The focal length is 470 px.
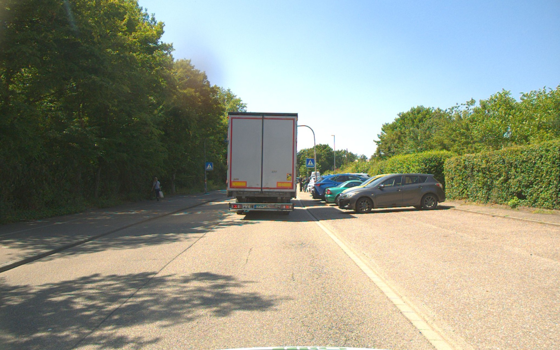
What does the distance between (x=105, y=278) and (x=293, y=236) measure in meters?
5.75

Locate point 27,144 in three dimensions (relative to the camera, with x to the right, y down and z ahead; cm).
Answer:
(-862, -90, 1580)

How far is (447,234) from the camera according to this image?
11.8 metres

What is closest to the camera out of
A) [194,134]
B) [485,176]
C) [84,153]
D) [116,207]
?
[485,176]

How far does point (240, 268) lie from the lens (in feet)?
27.2

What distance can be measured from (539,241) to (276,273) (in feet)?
19.4

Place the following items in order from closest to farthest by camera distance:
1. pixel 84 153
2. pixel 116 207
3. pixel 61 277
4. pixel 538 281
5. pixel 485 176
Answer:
pixel 538 281
pixel 61 277
pixel 485 176
pixel 84 153
pixel 116 207

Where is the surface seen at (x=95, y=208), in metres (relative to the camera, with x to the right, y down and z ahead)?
(-10.10, 1.87, 25.13)

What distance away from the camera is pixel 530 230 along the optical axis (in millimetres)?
11609

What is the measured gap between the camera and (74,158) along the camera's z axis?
23676 millimetres

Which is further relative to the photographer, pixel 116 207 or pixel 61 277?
pixel 116 207

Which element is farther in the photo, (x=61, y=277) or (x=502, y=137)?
(x=502, y=137)

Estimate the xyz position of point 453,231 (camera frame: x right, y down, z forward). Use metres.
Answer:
(4.38, 1.47, 12.25)

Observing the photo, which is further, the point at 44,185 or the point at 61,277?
the point at 44,185

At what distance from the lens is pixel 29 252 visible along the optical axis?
427 inches

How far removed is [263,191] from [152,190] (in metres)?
18.5

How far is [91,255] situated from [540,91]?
1819 cm

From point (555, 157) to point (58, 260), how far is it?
46.2 ft

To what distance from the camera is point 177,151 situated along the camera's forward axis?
40.5m

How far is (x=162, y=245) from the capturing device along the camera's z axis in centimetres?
1161

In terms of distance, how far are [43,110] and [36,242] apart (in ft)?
39.5

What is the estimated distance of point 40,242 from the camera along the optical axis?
1335 cm

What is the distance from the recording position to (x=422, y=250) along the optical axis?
31.2 feet
